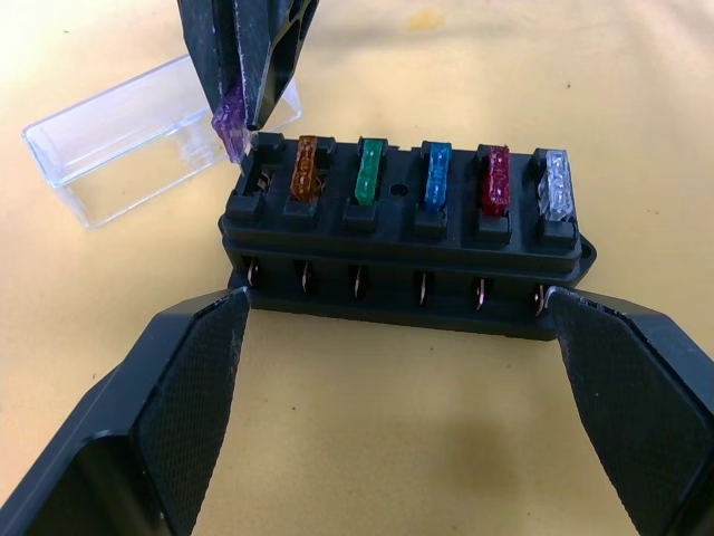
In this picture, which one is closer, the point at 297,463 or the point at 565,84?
the point at 297,463

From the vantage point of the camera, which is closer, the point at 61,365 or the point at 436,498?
the point at 436,498

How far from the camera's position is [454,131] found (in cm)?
16.6

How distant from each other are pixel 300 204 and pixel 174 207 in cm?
6.7

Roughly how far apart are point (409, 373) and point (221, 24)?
0.095m

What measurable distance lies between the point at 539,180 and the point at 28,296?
0.158 m

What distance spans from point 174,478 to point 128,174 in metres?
0.136

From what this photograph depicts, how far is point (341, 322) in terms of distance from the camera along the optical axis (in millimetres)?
128

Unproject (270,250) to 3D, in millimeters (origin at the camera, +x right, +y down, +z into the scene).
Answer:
(-22, -4, 115)

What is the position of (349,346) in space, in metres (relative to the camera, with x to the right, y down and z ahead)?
(-0.002, 0.023, 0.123)

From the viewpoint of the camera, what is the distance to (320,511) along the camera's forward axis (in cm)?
10.0

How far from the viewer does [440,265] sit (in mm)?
110

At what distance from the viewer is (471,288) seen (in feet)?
0.378

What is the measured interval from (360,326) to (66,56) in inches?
8.51

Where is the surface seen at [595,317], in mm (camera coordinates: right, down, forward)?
(45, 10, 81)

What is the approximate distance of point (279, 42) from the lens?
0.108 meters

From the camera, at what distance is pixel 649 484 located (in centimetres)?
6.5

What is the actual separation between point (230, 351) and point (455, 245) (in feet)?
0.185

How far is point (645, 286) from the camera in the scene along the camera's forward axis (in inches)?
4.90

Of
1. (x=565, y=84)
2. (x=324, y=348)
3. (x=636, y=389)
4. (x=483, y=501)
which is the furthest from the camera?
(x=565, y=84)

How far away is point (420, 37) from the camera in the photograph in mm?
205

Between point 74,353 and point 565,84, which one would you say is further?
point 565,84

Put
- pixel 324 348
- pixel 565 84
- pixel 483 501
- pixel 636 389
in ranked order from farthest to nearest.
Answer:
pixel 565 84 → pixel 324 348 → pixel 483 501 → pixel 636 389
